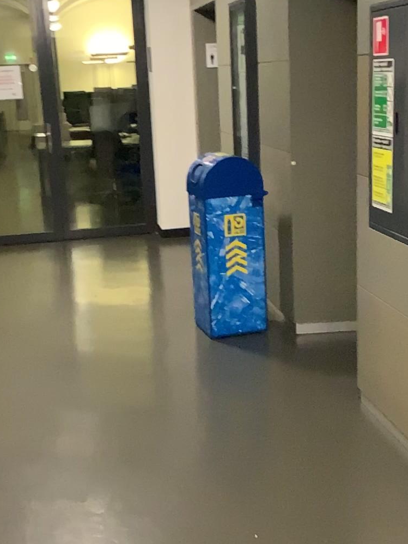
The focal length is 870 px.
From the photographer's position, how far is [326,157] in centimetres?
499

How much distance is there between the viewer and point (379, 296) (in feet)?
12.3

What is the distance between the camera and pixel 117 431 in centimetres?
388

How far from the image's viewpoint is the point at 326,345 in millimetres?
4970

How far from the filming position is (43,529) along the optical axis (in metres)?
3.05

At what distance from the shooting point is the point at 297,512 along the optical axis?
10.2ft

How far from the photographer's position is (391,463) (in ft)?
11.4
